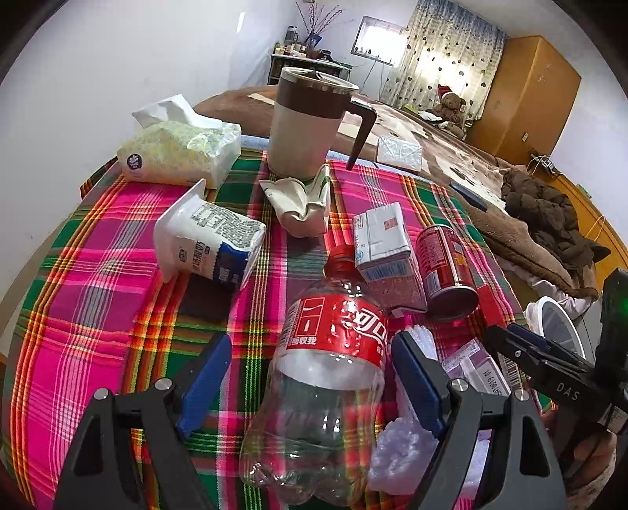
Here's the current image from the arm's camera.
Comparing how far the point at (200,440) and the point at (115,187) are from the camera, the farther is the point at (115,187).
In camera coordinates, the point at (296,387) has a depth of nine centimetres.
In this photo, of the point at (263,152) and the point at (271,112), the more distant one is the point at (271,112).
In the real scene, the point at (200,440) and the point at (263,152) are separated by thirty-four centimetres, point to point.
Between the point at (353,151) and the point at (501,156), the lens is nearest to the point at (353,151).
